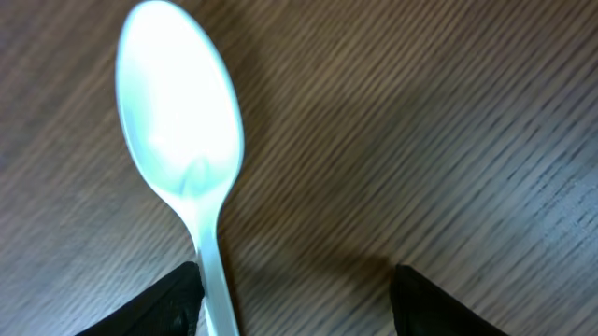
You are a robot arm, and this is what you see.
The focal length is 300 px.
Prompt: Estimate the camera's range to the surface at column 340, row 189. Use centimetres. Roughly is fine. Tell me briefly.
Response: Estimated at 10 cm.

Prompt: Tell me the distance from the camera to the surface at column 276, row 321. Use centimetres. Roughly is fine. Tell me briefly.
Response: 10 cm.

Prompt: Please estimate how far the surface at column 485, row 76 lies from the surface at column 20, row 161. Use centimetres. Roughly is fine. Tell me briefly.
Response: Around 17 cm.

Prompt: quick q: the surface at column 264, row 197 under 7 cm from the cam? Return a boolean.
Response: false

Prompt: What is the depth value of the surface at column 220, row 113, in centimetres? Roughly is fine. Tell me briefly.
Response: I'd estimate 10 cm.

